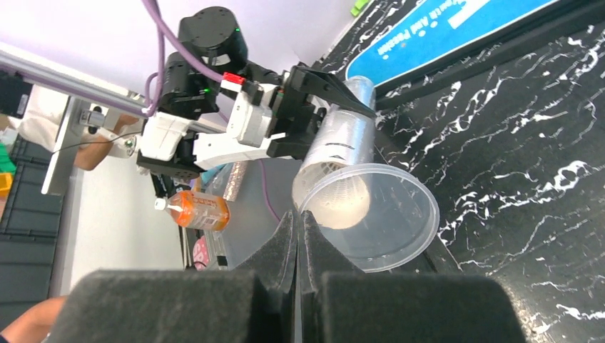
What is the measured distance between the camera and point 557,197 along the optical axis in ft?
1.270

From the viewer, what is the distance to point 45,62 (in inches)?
24.03

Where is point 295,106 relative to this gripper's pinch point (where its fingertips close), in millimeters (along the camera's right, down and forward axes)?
(-7, -102, 226)

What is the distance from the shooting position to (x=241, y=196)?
2.942 feet

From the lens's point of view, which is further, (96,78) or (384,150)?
(96,78)

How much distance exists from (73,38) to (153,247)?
6.889 feet

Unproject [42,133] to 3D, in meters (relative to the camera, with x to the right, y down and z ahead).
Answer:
(-1.085, -0.172, 1.269)

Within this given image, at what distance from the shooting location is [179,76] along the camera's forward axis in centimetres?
39.7

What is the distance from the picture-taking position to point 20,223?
189.3 centimetres

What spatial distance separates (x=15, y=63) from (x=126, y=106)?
0.201 meters

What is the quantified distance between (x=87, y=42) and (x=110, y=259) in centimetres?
195.8

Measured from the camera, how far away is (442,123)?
0.517 meters

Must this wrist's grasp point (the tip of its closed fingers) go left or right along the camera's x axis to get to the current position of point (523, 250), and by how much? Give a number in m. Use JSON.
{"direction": "right", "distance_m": 0.291}

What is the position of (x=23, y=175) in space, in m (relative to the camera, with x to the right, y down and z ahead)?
(-1.921, 0.005, 2.092)

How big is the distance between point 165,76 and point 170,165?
0.733ft

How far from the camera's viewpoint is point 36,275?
1.777 metres

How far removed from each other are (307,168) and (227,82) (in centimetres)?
11.8

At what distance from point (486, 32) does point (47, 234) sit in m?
2.505

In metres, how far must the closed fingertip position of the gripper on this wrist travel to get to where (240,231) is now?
0.747

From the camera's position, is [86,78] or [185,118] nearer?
[185,118]

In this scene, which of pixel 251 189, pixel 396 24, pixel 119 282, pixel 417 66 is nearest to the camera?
pixel 119 282

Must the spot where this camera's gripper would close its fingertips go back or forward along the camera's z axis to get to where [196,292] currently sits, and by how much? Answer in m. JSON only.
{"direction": "back", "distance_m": 0.117}

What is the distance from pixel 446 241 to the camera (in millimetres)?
469

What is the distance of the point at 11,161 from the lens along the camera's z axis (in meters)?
2.098

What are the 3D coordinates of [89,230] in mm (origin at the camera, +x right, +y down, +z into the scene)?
(-1505, 392, 2152)

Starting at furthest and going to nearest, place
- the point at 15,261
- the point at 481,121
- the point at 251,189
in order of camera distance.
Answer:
the point at 15,261, the point at 251,189, the point at 481,121

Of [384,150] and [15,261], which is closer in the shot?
[384,150]
